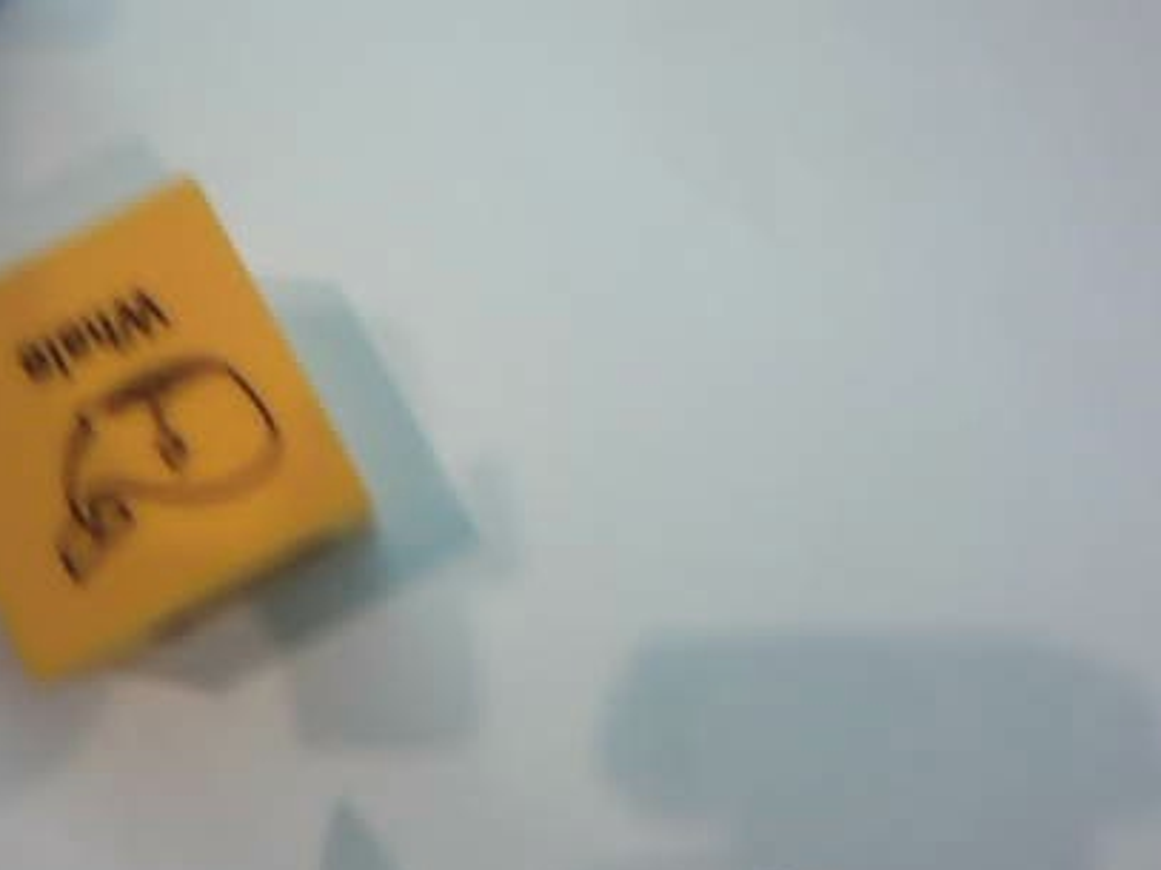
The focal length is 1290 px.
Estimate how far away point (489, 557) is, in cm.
21.7
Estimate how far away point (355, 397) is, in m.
0.221
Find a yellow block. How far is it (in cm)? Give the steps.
Location: (124, 437)
Opposite edges: (31, 259), (208, 601)
Size in the image = sqrt((208 - 31)^2 + (601 - 259)^2) = 385 px
Real size ≈ 5.2 cm
Depth = focal length * real size / size in the image = 1290 * 5.2 / 385 = 17.4 cm
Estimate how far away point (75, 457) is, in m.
0.170
